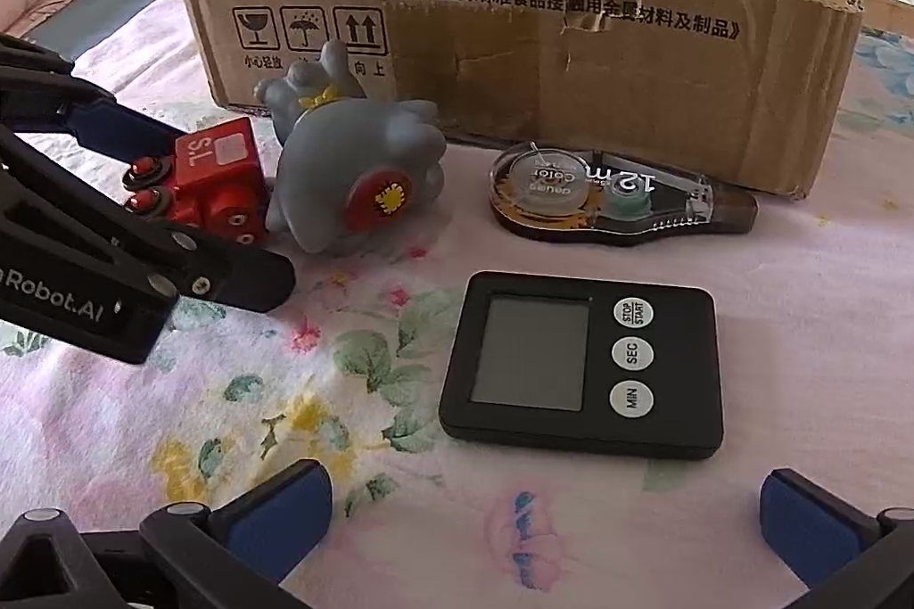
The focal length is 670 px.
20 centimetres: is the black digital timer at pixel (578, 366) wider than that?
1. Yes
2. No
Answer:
2.
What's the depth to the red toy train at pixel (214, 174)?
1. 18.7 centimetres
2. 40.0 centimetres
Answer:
1.
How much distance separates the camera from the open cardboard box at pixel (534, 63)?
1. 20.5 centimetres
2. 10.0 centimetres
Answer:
1.
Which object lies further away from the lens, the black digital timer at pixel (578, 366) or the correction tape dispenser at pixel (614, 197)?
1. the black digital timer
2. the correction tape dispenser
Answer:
2.
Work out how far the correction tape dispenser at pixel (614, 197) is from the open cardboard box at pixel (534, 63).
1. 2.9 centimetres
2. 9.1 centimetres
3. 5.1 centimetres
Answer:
3.
